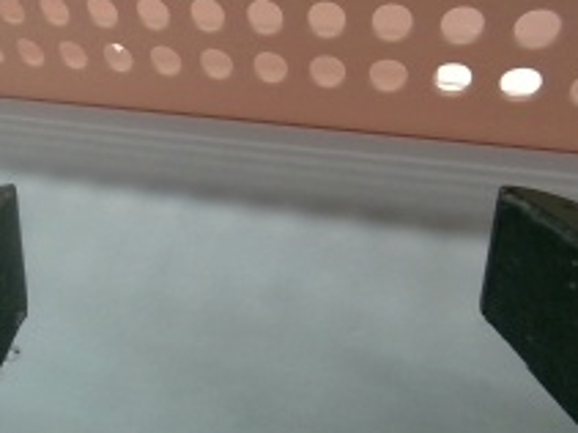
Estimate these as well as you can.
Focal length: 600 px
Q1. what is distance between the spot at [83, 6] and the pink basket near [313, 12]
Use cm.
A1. 6.2 cm

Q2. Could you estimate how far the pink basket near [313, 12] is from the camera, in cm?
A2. 14.0 cm

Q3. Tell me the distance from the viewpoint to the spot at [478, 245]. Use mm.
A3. 144 mm

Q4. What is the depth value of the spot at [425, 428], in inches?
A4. 4.7 in

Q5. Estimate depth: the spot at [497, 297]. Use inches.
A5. 3.8 in

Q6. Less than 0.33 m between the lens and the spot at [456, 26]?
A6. yep

